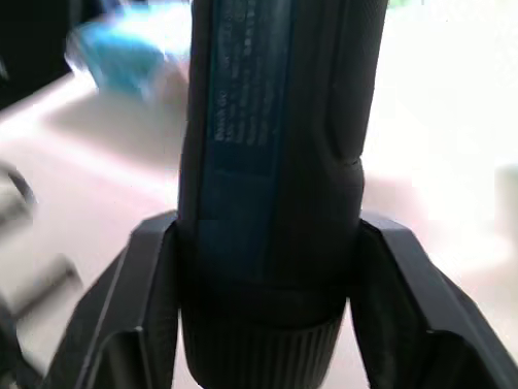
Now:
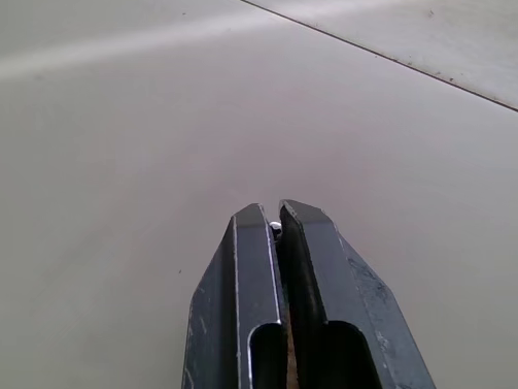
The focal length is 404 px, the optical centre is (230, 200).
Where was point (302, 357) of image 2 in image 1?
on the gripper
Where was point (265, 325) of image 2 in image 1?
on the gripper
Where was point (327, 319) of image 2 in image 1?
on the gripper
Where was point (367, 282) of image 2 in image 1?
on the gripper
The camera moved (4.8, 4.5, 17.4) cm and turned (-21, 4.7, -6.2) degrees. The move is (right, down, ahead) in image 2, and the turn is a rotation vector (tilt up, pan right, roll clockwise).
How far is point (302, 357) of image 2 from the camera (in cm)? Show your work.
Match in image 1: it moves with the camera, so can't triangulate
Depth by eye ≈ 6.9 cm
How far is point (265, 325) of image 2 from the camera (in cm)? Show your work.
Match in image 1: it moves with the camera, so can't triangulate
Depth by eye ≈ 6.2 cm
